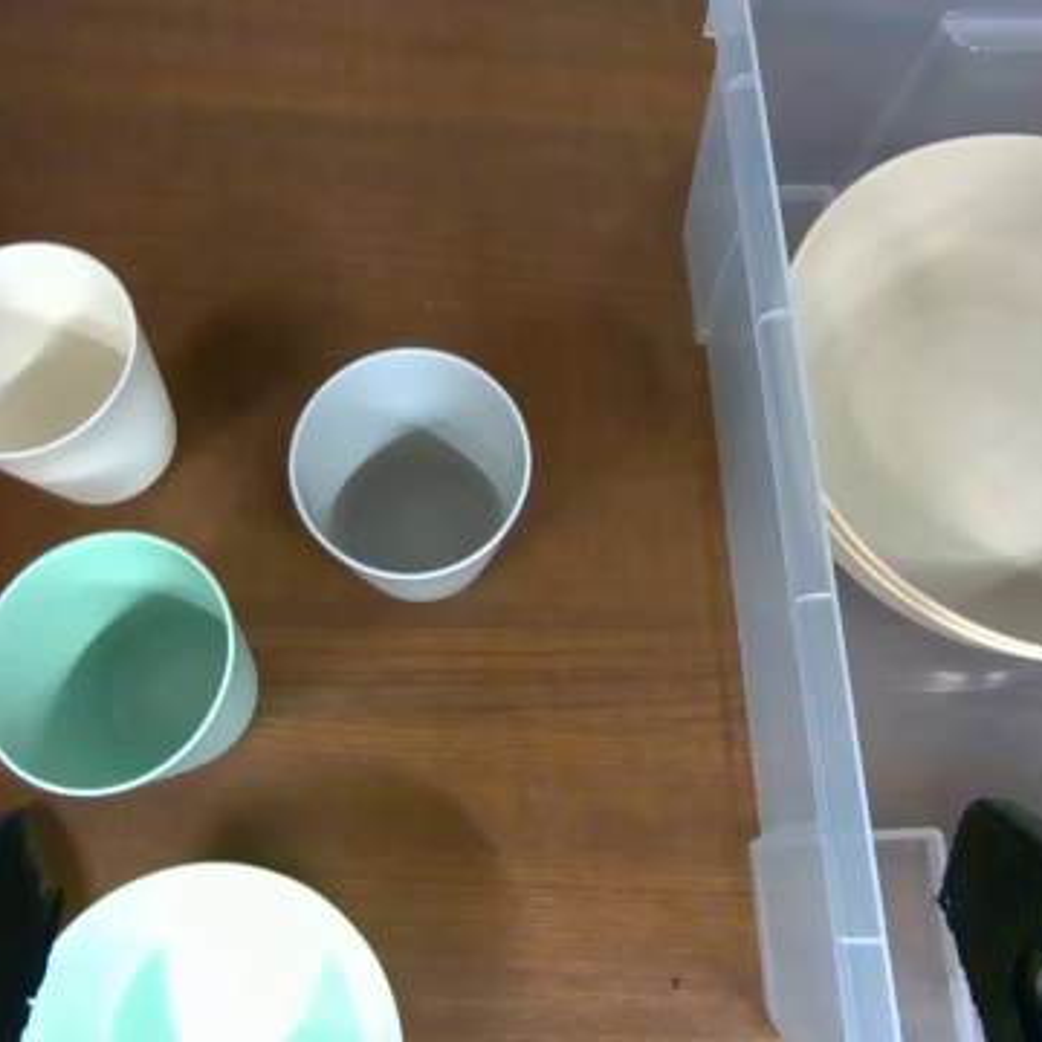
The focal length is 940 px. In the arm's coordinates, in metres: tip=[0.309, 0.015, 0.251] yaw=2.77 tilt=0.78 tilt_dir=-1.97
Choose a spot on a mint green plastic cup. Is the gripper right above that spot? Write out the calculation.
Mint green plastic cup: at (111, 661)
Going straight down, the gripper lands at: (485, 845)
Gap right in the image ~ -0.139 m
Gap up in the image ~ 0.063 m
Image right, in the arm's axes = (cos(yaw), sin(yaw)) = (cos(2.77), sin(2.77)) = (-0.932, 0.363)
Image up, in the arm's axes = (-sin(yaw), cos(yaw)) = (-0.363, -0.932)
Move = gap right * image right + gap up * image up = -0.139 * (-0.932, 0.363) + 0.063 * (-0.363, -0.932) = (0.107, -0.109) m
Target = tip + move = (0.309, 0.015) + (0.107, -0.109) = (0.416, -0.094) m
Length of the move = sqrt(0.107**2 + (-0.109)**2) = 0.153 m
Lined up (within 0.02 m)? 0.153 >= 0.02, so no
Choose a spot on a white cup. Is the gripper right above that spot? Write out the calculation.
White cup: at (33, 389)
Going straight down, the gripper lands at: (485, 845)
Gap right in the image ~ -0.176 m
Gap up in the image ~ 0.163 m
Image right, in the arm's axes = (cos(yaw), sin(yaw)) = (cos(2.77), sin(2.77)) = (-0.932, 0.363)
Image up, in the arm's axes = (-sin(yaw), cos(yaw)) = (-0.363, -0.932)
Move = gap right * image right + gap up * image up = -0.176 * (-0.932, 0.363) + 0.163 * (-0.363, -0.932) = (0.105, -0.216) m
Target = tip + move = (0.309, 0.015) + (0.105, -0.216) = (0.414, -0.201) m
Length of the move = sqrt(0.105**2 + (-0.216)**2) = 0.240 m
Lined up (within 0.02 m)? 0.240 >= 0.02, so no
